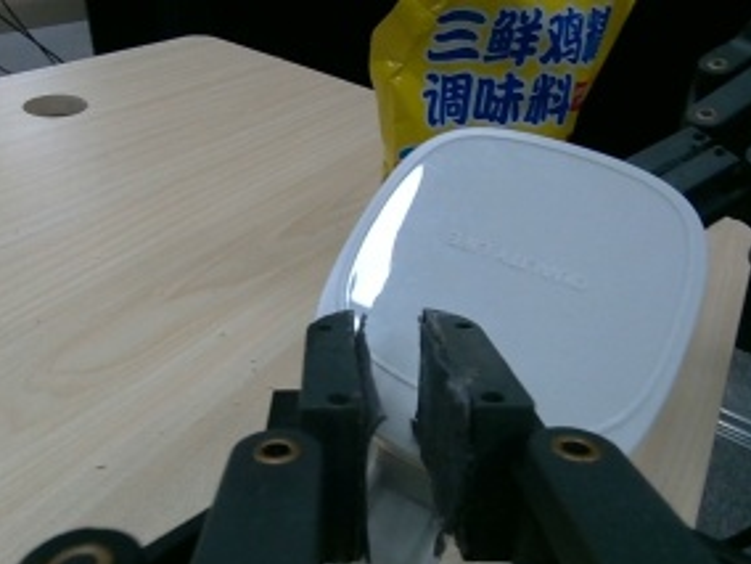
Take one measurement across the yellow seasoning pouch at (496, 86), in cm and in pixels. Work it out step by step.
Real size: about 9.6 cm
Edge pixels: (374, 86), (591, 86)
Size in the image = 591 - 374 = 217 px
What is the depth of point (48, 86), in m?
0.50
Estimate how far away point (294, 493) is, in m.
0.06
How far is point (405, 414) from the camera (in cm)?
10.7
